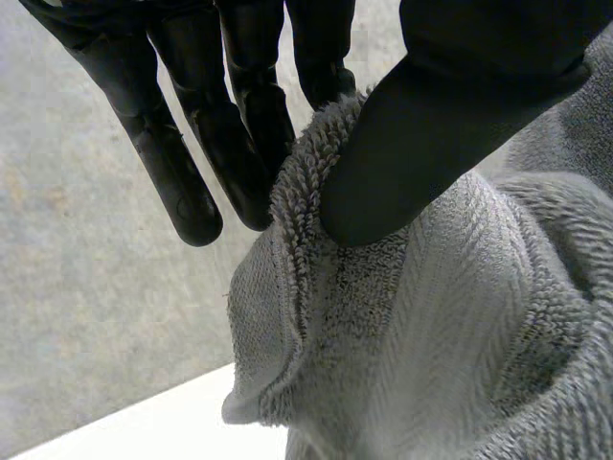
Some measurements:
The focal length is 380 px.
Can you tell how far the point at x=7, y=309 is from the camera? 62.3 cm from the camera.
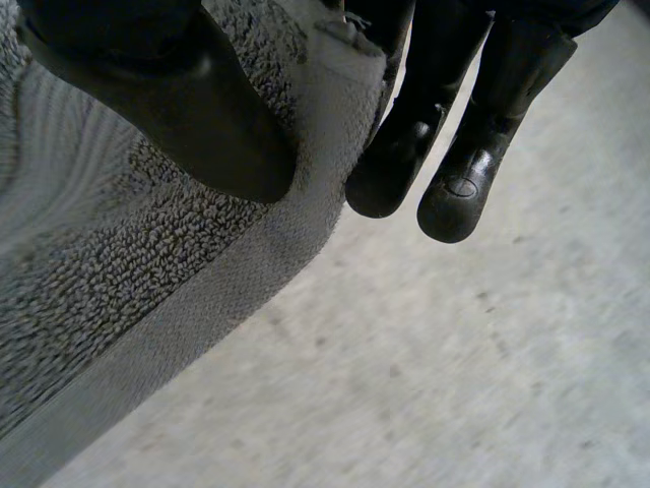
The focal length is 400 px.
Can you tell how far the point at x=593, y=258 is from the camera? 66.2 cm from the camera.
